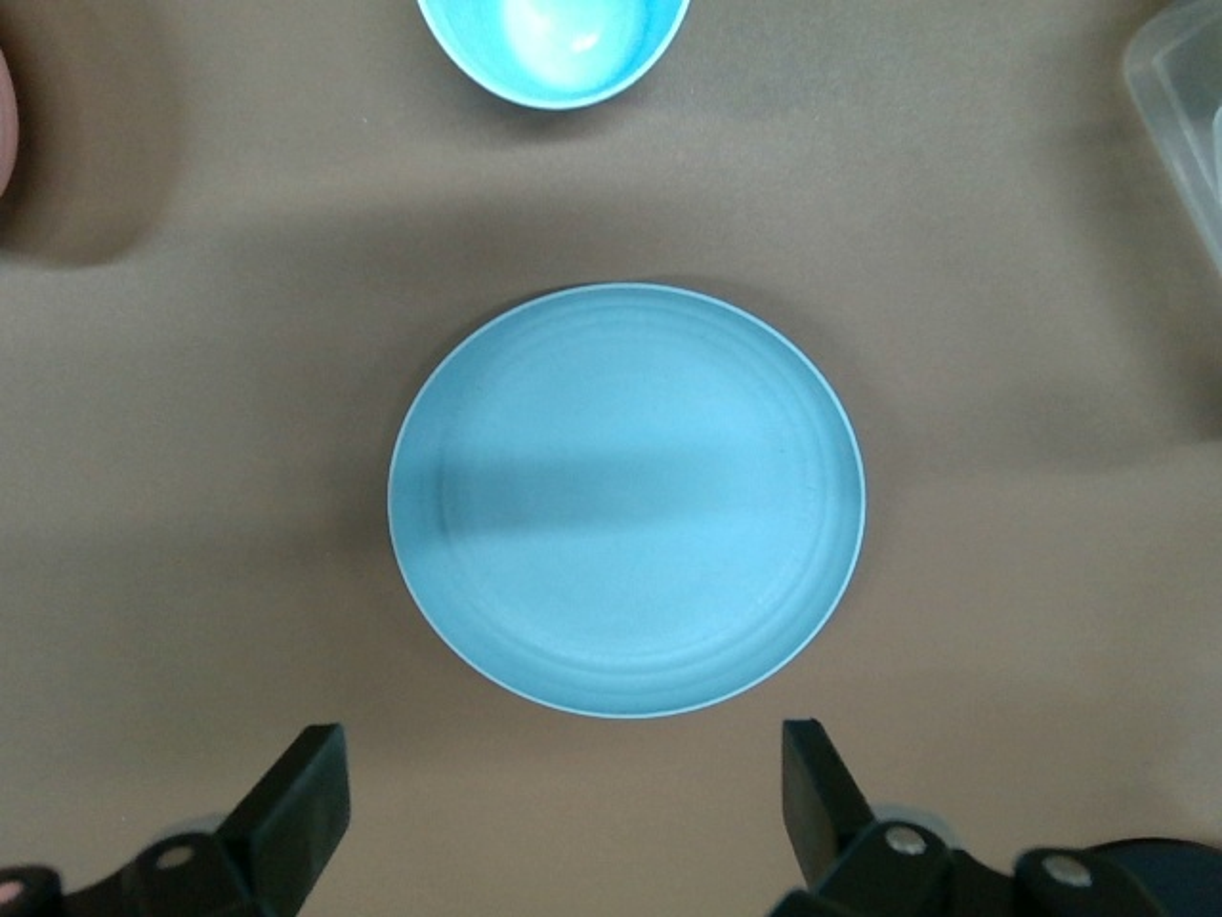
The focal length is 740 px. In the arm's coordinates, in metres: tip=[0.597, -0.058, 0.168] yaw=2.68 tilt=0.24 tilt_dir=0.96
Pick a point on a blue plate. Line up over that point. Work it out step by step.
Blue plate: at (631, 482)
Where the gripper would land: (599, 465)
Gap right in the picture ≈ 0.014 m
Gap up in the picture ≈ -0.009 m
Picture right, in the arm's axes = (cos(yaw), sin(yaw)) = (cos(2.68), sin(2.68)) = (-0.895, 0.445)
Picture up, in the arm's axes = (-sin(yaw), cos(yaw)) = (-0.445, -0.895)
Move = gap right × picture right + gap up × picture up = 0.014 × (-0.895, 0.445) + (-0.009) × (-0.445, -0.895) = (-0.009, 0.014) m
Goal = tip + move = (0.597, -0.058) + (-0.009, 0.014) = (0.588, -0.044) m
Distance to move = √((-0.009)² + 0.014²) = 0.017 m
Lined up to begin with (within 0.02 m)? 0.017 < 0.02, so yes
